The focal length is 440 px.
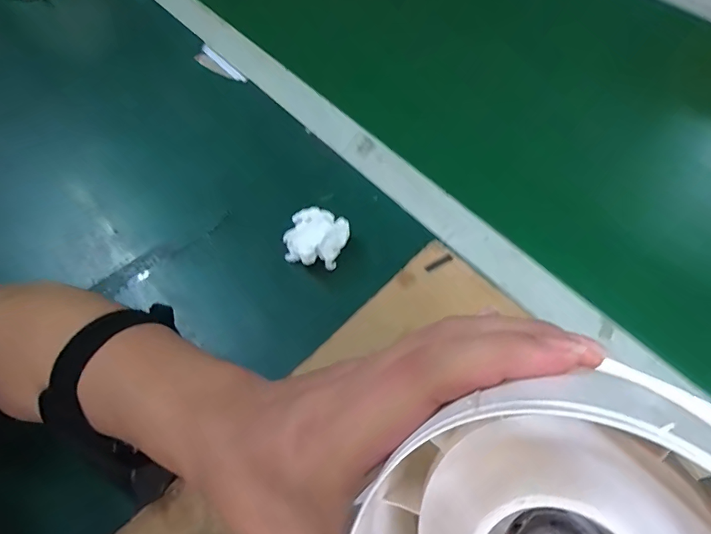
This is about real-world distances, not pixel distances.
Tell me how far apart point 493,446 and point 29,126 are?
2.404 ft

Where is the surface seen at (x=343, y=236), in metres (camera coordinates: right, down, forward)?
(-0.010, -0.025, 0.362)

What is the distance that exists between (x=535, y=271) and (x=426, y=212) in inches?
4.12

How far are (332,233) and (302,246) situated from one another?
0.026 m

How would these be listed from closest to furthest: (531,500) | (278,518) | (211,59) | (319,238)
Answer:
(531,500)
(278,518)
(319,238)
(211,59)

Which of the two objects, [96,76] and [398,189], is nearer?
[398,189]

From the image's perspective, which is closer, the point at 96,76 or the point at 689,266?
the point at 689,266

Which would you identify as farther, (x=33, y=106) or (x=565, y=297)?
(x=33, y=106)

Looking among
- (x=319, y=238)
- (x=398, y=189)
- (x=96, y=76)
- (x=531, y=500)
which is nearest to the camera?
(x=531, y=500)

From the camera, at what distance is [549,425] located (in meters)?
0.151

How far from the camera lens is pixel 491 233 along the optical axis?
1.255 ft

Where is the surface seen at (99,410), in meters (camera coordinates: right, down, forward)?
(-0.131, 0.073, 0.223)

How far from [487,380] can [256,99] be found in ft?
1.563

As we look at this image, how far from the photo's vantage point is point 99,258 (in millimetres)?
391

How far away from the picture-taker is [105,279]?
0.382 meters

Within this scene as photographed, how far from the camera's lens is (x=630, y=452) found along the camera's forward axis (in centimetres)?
14.3

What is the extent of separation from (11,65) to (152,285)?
596mm

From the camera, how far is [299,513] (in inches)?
6.31

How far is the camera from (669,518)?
13.2cm

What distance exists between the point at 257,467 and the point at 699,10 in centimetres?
63.3

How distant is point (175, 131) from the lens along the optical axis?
680 mm

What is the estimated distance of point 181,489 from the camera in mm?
296

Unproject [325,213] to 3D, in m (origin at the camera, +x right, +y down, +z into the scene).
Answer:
(-0.025, -0.045, 0.370)
